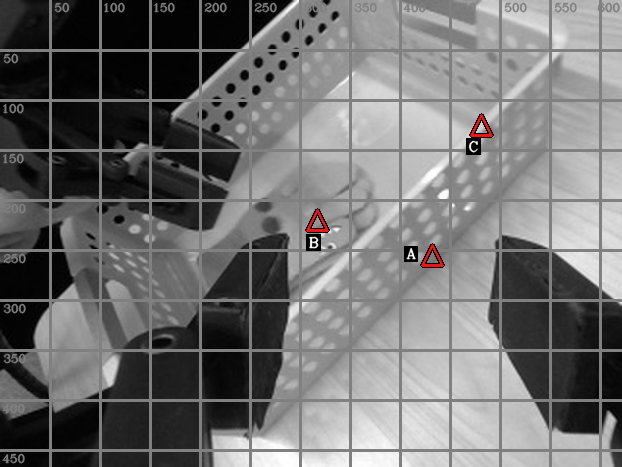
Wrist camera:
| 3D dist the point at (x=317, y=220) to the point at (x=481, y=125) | 133 mm. |
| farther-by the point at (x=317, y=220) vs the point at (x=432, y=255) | 41 mm. |
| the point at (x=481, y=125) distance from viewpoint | 196 mm. |
